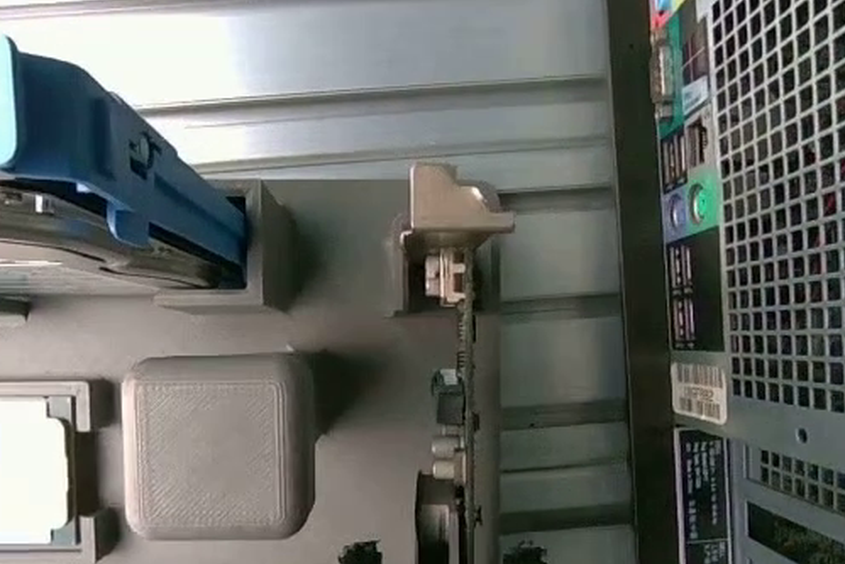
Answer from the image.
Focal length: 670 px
camera depth of the grey block located at (217, 429) ... 10.3 centimetres.
estimated width of the grey block located at (217, 429) ... 2.9 centimetres.
